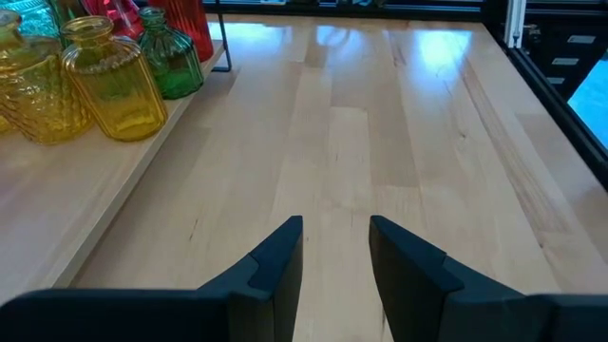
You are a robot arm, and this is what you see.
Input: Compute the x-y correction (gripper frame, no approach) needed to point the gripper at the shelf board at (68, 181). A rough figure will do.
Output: Left 21 centimetres / down 4 centimetres.
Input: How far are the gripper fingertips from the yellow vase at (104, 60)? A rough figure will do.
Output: 24 centimetres.
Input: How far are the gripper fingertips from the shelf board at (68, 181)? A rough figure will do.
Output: 26 centimetres.
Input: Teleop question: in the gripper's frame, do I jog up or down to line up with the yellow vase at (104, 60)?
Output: Up.
